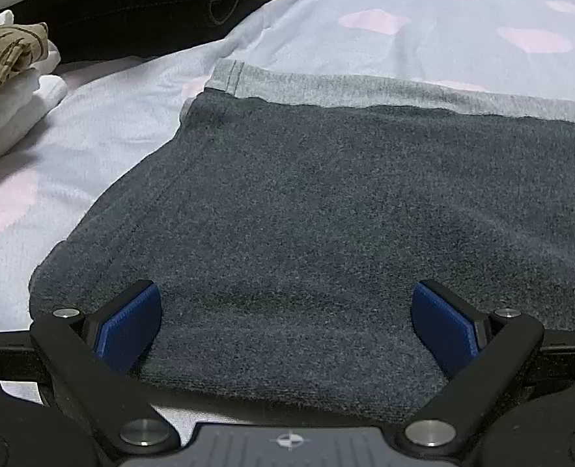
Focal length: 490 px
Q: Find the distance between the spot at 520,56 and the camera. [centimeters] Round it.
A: 33 centimeters
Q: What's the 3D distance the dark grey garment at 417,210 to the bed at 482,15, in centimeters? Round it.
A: 35 centimeters
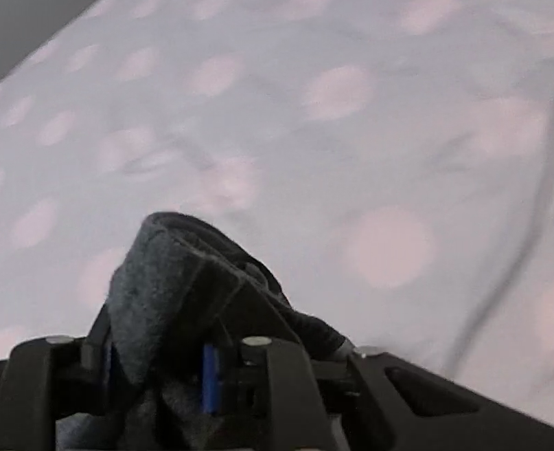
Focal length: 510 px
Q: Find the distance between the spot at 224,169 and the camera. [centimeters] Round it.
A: 52 centimeters
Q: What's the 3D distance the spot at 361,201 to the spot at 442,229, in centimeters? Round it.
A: 8 centimeters
